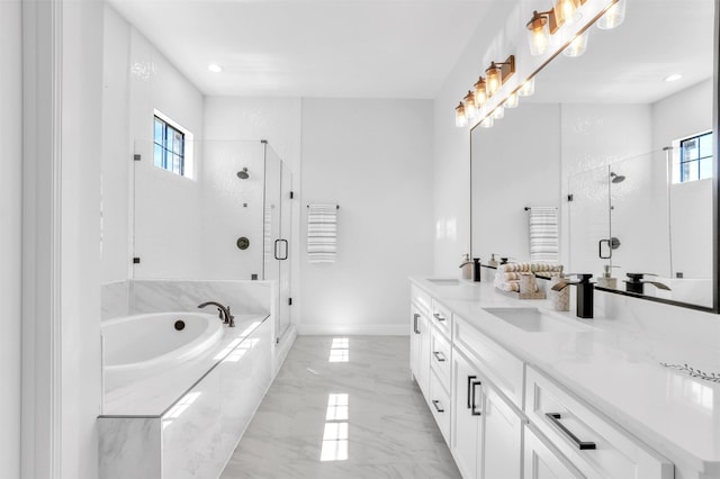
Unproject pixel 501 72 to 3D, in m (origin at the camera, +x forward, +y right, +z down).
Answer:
(2.40, 0.90, -1.06)

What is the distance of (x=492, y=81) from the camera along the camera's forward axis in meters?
2.40

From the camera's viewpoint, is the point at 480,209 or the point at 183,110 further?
the point at 183,110

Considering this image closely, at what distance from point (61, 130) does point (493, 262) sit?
2332 millimetres

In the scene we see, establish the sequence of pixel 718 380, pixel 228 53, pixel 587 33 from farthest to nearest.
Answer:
pixel 228 53
pixel 587 33
pixel 718 380

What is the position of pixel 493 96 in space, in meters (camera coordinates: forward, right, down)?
(2.58, 0.91, -0.98)

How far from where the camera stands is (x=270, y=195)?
354 centimetres

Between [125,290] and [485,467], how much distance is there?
267 cm

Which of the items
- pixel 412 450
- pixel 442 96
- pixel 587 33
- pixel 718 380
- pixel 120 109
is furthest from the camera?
pixel 442 96

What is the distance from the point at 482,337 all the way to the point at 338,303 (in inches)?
122

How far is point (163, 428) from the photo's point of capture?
4.15 ft

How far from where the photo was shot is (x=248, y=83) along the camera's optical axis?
3.91 m

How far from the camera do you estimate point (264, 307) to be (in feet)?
9.46

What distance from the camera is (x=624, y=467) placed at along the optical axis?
0.66 meters

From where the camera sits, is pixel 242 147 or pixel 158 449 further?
pixel 242 147

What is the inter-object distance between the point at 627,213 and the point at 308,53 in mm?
2834

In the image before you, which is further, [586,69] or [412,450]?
[412,450]

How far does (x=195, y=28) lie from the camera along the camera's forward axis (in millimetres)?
2906

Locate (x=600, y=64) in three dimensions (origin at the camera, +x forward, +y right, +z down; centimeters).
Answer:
(154, 98, -71)

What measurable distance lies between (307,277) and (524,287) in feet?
9.25

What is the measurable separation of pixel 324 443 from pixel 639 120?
2.05m

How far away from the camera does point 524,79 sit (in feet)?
7.10

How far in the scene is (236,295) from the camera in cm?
288
